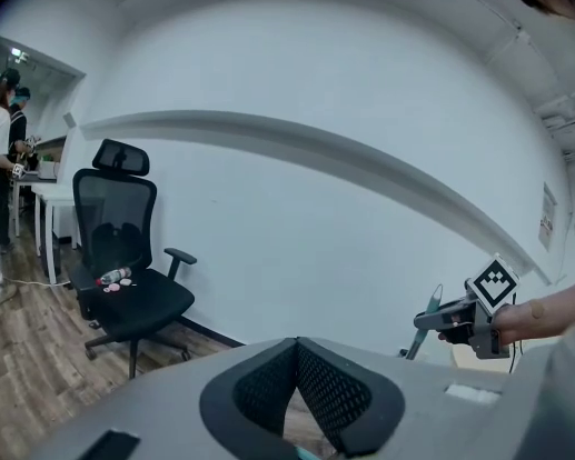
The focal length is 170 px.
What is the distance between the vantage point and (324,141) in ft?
2.88

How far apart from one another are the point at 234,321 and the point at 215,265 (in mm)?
419

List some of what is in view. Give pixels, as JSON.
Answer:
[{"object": "black office chair", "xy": [126, 290]}]

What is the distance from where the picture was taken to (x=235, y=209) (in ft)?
3.25

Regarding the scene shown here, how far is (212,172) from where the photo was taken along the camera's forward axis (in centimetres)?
100.2

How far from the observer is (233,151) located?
0.98 meters

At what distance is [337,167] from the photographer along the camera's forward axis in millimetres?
911

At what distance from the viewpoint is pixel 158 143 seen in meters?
1.05

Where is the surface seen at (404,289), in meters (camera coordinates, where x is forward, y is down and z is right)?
(0.880, 0.359, 0.738)

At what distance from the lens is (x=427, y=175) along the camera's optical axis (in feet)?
2.35

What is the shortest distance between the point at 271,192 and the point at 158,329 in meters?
0.92

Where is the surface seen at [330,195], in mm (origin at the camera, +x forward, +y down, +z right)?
(920, -198, 239)

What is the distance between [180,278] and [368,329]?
1.36 metres

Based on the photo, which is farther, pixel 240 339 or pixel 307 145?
pixel 240 339

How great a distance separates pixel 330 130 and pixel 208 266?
3.470ft

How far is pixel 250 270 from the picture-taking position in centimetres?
99.8

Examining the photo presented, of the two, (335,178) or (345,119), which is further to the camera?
(335,178)

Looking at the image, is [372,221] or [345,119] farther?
[372,221]
